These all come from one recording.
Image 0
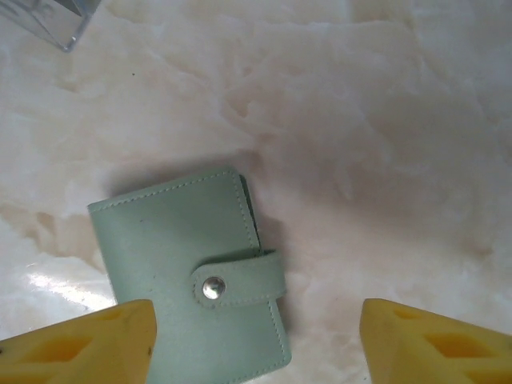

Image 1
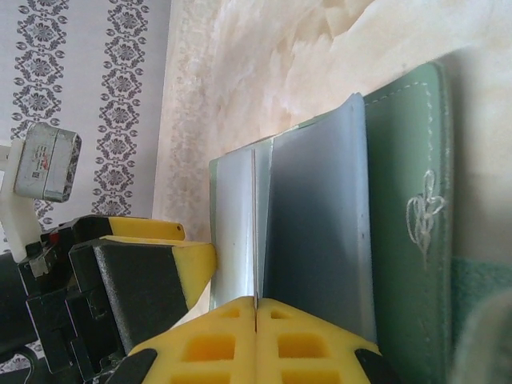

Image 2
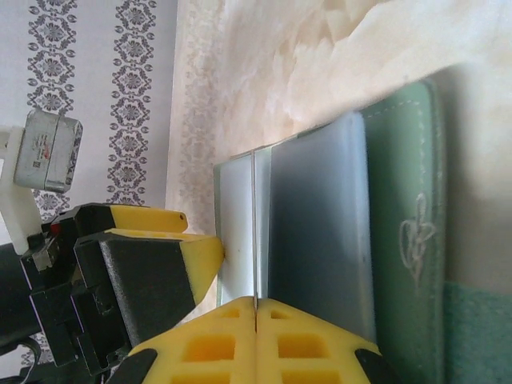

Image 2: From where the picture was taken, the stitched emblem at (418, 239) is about 67 mm away.
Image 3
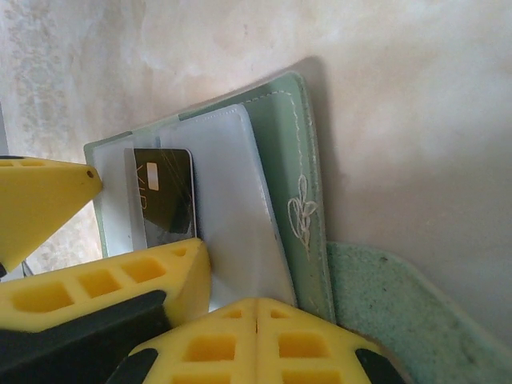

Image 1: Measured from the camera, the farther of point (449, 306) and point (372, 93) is point (372, 93).
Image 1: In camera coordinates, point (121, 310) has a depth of 148 mm.
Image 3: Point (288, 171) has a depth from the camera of 78 mm.
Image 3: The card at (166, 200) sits 121 mm from the camera.
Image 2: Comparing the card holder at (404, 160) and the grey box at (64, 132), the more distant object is the grey box.
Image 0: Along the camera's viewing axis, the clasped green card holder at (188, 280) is 146 mm out.
